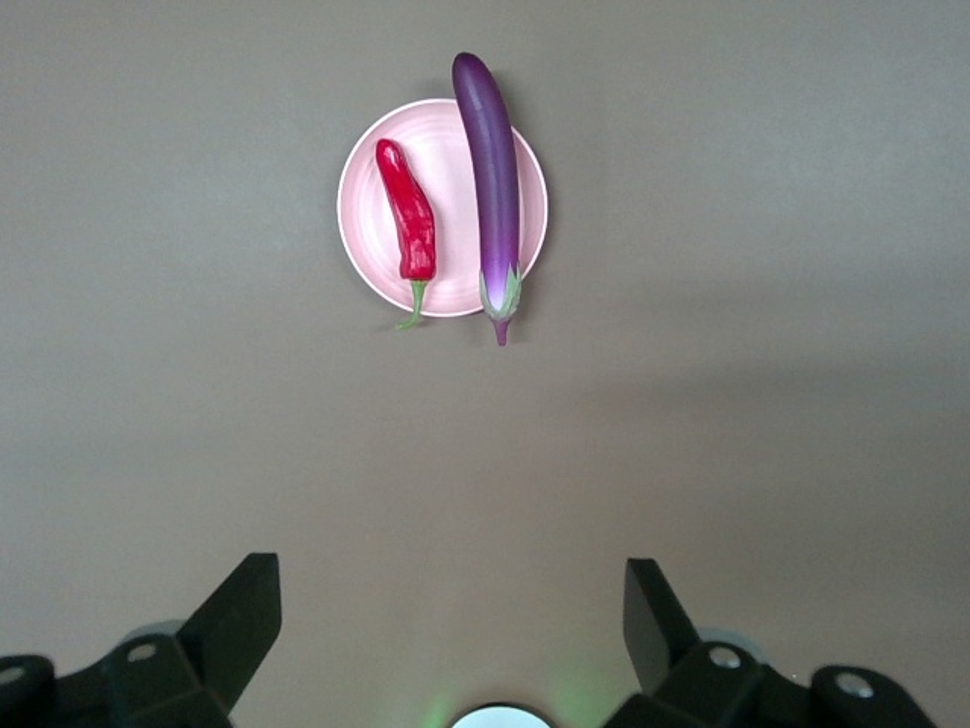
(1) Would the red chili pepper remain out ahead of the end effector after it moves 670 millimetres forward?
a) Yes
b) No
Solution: b
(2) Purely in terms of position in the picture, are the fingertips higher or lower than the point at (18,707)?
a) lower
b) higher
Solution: b
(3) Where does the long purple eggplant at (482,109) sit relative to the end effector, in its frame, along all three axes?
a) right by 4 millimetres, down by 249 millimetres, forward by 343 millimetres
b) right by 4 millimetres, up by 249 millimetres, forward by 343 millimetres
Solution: b
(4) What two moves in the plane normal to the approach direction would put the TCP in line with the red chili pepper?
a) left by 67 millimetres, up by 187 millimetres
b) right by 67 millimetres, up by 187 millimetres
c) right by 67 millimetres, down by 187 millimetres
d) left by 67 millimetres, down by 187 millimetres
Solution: a
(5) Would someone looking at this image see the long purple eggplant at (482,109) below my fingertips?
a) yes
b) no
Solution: b
